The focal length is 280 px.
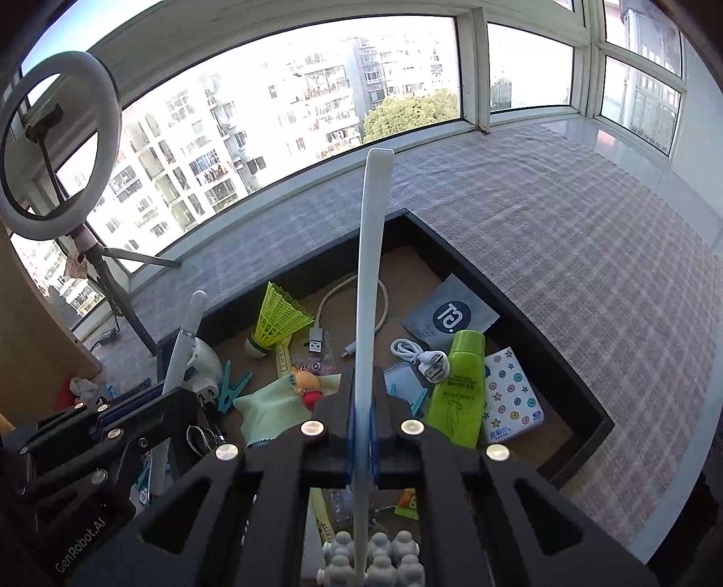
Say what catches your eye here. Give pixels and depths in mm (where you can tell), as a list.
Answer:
- yellow shuttlecock (278, 321): 264 mm
- tray (519, 316): 214 mm
- wooden board (31, 334)
- massager (370, 271): 96 mm
- green tube (456, 384): 197 mm
- tripod (58, 149)

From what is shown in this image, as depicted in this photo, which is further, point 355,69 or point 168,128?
point 355,69

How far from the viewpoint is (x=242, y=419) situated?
0.808 feet

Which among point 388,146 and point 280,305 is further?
point 388,146

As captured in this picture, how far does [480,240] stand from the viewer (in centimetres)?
34.0

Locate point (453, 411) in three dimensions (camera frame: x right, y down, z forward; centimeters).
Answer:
(6.8, 8.3, 19.1)

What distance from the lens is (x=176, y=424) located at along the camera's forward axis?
96 millimetres

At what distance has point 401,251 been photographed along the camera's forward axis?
347 millimetres

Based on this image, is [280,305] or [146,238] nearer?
[280,305]

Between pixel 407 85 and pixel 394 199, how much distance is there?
301mm

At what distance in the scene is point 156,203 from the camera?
38.4 cm

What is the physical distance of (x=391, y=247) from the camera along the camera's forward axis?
1.133 ft

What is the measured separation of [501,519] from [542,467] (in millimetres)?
204

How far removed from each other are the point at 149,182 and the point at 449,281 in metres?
0.508

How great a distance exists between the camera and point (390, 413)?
0.088 meters

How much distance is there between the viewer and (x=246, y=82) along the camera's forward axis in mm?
327

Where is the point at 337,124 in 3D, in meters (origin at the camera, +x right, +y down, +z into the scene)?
(-0.048, -0.344, 0.465)

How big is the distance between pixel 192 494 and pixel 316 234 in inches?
15.13
